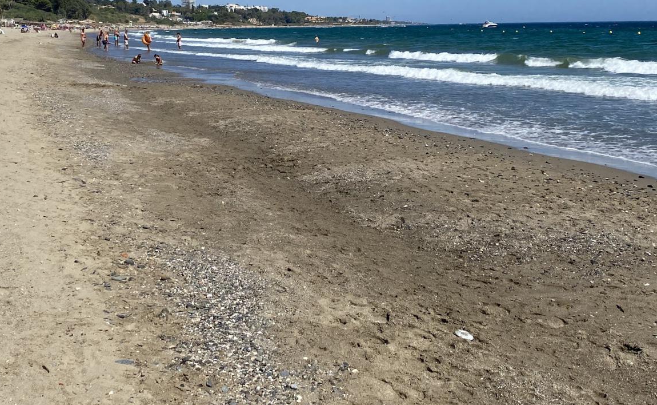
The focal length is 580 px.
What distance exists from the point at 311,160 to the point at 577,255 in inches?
188

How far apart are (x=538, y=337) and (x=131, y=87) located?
17500mm

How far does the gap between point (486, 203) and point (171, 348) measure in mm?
4737

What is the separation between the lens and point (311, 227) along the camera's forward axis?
6.71 meters

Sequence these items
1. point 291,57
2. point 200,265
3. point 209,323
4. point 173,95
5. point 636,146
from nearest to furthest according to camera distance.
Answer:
point 209,323, point 200,265, point 636,146, point 173,95, point 291,57

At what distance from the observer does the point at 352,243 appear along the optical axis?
6287 mm

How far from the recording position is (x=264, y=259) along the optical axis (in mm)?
5665

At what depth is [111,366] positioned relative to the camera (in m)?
3.74

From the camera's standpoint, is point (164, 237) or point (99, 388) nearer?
point (99, 388)

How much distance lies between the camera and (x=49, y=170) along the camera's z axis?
25.5ft

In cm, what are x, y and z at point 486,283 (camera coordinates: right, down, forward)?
(148, 76, 541)

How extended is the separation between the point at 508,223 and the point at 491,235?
1.47 ft

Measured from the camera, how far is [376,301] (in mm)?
4970

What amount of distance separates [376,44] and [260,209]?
49226 mm

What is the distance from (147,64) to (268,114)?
18.6 m

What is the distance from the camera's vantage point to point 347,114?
1421cm

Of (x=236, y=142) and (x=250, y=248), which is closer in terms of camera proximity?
(x=250, y=248)

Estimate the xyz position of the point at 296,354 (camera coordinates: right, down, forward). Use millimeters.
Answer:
(-221, 1062, 4039)

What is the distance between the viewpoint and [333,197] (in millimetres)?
7840

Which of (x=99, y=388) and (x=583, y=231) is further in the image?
(x=583, y=231)

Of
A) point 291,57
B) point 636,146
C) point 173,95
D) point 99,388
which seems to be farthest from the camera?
point 291,57

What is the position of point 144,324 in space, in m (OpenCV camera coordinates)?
(-1.37, 0.90, 4.30)

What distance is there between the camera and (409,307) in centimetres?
490
